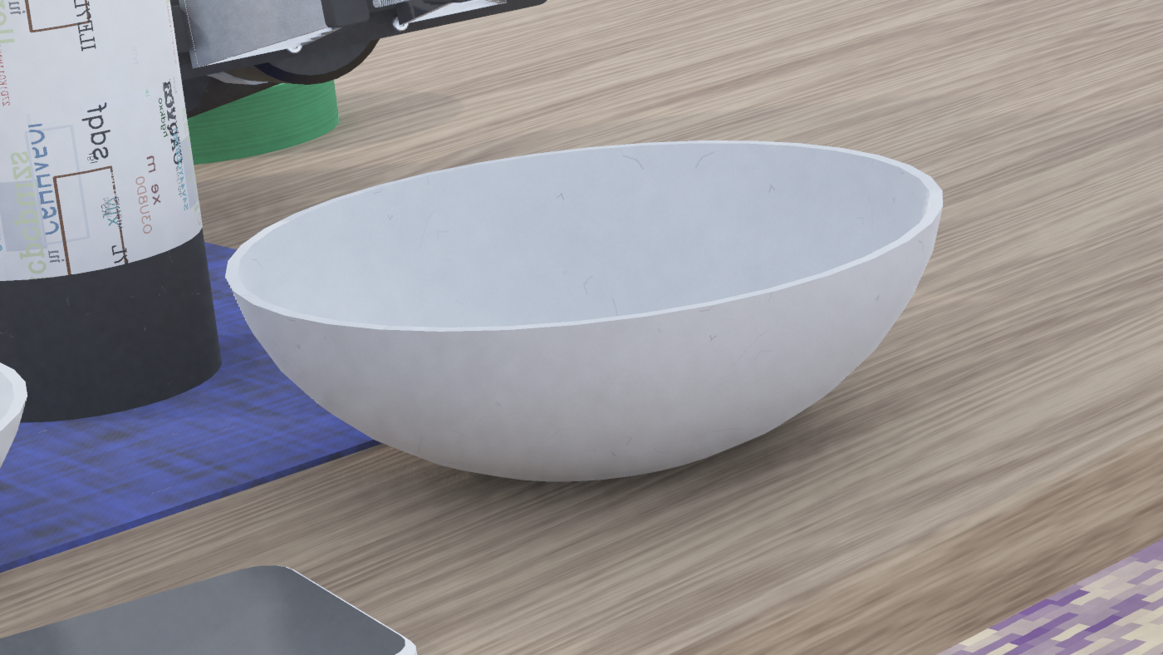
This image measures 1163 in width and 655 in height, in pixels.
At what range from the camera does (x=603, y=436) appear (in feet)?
2.261

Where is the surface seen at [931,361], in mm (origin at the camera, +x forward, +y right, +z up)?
(796, 92, -9)

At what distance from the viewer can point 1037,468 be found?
2.319 ft

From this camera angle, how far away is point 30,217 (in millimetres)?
806

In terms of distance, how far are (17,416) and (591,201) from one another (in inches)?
7.76

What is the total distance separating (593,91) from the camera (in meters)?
1.184

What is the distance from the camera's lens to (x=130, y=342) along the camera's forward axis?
822 mm

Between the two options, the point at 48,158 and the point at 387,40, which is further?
the point at 387,40

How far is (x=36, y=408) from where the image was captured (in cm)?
82.2

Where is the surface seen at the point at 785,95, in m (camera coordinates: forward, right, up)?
(1.138, 0.076, 0.087)

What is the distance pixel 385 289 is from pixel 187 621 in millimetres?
178

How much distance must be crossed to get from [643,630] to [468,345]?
7.9 centimetres

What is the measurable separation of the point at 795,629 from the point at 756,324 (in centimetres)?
7.3

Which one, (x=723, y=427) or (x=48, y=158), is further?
(x=48, y=158)

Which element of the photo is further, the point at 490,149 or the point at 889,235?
the point at 490,149

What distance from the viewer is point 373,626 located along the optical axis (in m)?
0.632

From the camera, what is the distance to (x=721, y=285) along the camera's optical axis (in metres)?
0.812
